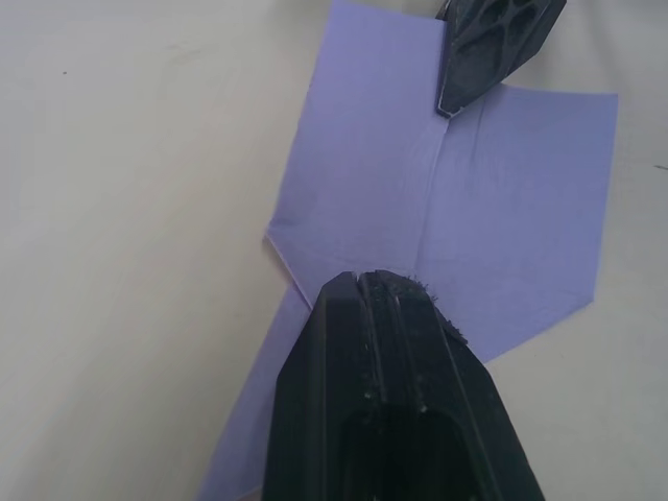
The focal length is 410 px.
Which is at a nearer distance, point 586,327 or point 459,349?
point 459,349

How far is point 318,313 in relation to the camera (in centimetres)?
7.2

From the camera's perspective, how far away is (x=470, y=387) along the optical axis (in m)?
0.061

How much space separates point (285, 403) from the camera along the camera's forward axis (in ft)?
0.210

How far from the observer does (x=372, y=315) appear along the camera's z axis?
68mm

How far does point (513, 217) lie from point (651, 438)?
6.2 cm

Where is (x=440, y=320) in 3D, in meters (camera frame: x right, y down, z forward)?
(0.018, 0.012, 0.069)

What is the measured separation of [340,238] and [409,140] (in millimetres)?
36

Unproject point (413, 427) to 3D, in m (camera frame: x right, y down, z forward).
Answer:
(0.011, 0.024, 0.056)

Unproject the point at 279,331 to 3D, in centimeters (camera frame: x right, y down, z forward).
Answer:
(-1.3, 1.9, 9.3)

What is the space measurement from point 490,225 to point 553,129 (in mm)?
43

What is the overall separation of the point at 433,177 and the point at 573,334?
53 mm

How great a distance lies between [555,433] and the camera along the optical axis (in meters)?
0.094

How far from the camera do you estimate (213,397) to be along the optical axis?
9.6 cm

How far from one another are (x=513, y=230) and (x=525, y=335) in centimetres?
2.7

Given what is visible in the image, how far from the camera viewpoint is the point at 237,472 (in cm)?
8.2

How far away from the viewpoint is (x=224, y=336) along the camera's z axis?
102mm

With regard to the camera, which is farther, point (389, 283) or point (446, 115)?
point (446, 115)

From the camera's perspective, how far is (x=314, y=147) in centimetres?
11.3

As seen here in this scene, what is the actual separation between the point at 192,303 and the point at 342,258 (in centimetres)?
4.3
